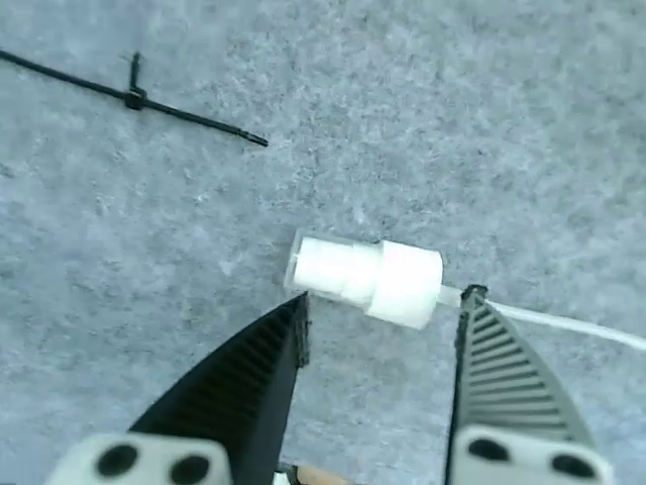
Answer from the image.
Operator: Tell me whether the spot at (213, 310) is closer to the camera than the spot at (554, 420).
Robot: Nope.
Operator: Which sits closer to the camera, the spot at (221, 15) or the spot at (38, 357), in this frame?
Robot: The spot at (221, 15).
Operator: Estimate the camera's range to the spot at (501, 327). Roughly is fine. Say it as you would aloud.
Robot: Eleven centimetres.
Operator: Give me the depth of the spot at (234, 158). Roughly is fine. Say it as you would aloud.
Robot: Twelve centimetres.
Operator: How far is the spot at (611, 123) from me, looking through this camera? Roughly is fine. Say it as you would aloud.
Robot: Eleven centimetres.
